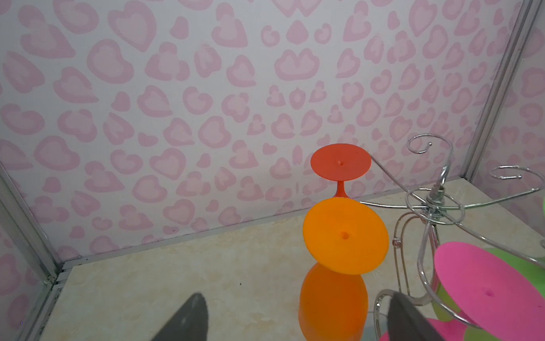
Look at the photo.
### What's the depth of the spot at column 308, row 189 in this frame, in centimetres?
74.6

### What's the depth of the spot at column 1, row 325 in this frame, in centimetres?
55.0

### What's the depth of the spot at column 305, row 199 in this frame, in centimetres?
76.0

